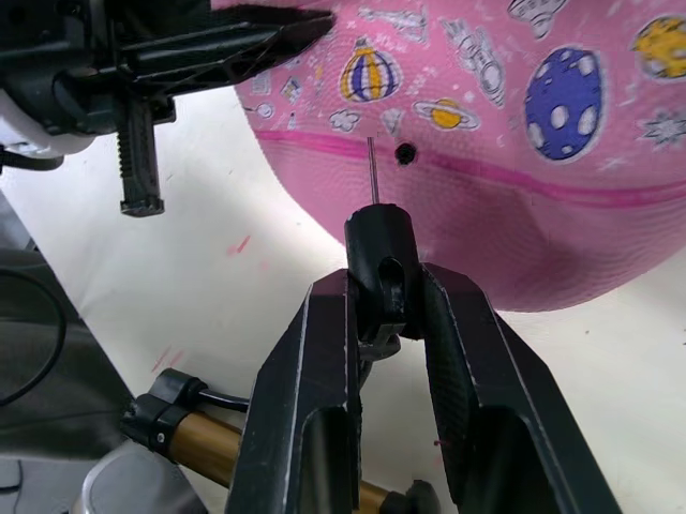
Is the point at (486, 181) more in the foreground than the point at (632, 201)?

No

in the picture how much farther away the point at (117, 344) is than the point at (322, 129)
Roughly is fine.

The point at (117, 344) sits 157 mm further back.

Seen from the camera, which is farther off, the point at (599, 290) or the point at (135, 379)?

The point at (135, 379) sits farther back.

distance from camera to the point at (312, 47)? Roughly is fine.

157 mm.

